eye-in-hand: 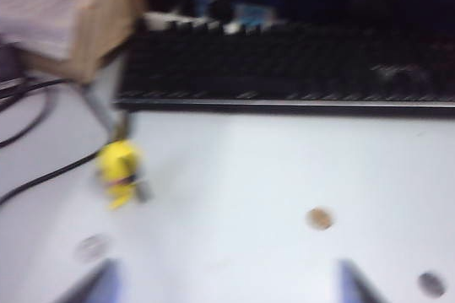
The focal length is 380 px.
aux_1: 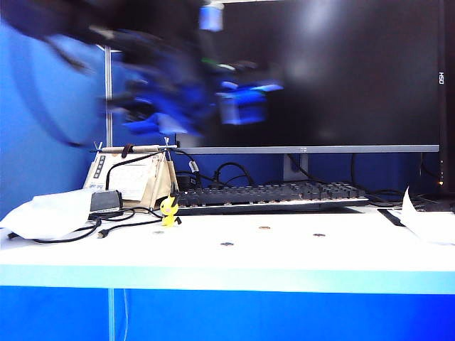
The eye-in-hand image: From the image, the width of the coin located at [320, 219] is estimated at 0.023 m.
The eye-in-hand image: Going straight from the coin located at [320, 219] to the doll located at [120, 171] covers 0.161 m.
